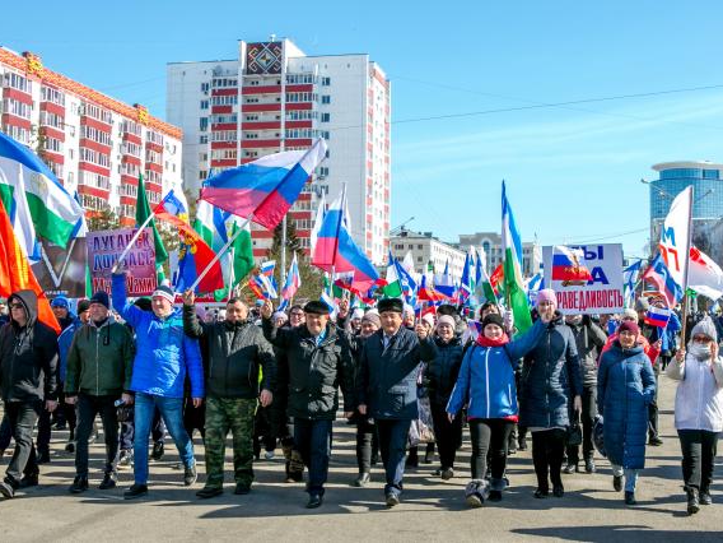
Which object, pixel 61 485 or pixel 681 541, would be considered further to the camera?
pixel 61 485

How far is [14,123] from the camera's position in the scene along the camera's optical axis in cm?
6686

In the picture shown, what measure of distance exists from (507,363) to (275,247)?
71272 millimetres

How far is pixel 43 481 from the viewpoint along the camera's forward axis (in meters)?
9.23

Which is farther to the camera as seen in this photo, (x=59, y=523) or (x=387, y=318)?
(x=387, y=318)

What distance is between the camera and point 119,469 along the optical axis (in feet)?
33.1

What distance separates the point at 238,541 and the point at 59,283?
625 centimetres

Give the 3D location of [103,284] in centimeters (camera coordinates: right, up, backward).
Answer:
(-330, -17, -1154)

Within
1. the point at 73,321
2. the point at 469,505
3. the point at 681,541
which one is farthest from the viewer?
the point at 73,321

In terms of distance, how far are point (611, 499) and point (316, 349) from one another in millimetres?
3155

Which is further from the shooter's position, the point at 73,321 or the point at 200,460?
the point at 73,321

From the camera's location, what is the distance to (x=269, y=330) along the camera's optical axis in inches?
342

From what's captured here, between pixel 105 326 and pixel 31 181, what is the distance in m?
3.44

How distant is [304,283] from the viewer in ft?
201

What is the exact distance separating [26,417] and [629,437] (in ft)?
18.8

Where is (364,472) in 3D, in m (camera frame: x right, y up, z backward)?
(0.03, -2.07, -9.28)

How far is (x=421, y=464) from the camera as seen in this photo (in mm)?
10775

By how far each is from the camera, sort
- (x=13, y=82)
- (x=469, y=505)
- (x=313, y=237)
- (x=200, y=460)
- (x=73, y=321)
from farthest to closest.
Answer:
1. (x=13, y=82)
2. (x=313, y=237)
3. (x=73, y=321)
4. (x=200, y=460)
5. (x=469, y=505)

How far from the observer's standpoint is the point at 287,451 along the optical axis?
9802 millimetres

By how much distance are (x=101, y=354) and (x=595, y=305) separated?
5.86 metres

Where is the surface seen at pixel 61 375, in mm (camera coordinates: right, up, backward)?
(-4034, -1396, -12114)

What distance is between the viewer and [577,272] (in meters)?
11.1

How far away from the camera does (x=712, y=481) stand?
883 cm
